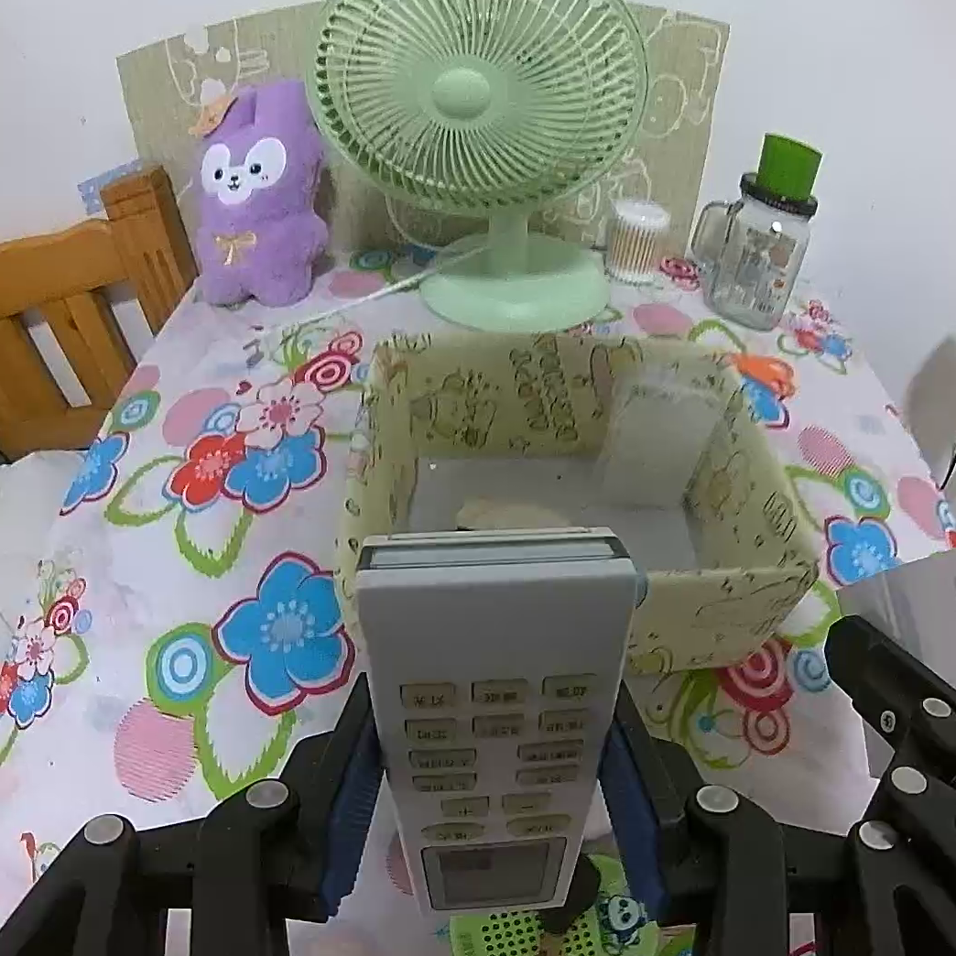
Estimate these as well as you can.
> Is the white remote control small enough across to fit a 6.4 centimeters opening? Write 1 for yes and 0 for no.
1
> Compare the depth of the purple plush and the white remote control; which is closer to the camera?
the white remote control
